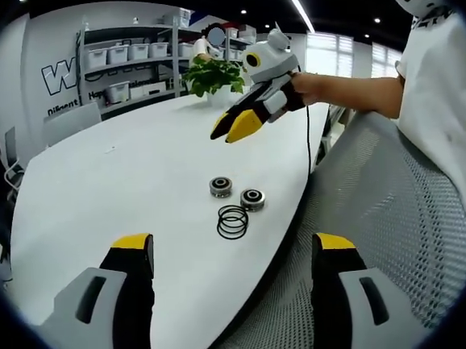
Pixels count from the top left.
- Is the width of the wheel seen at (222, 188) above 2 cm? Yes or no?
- Yes
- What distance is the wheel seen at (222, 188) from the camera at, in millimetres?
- 294 mm
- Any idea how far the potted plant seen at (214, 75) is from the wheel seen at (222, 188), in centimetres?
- 74.7 cm
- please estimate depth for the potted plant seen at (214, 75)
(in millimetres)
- 838 mm
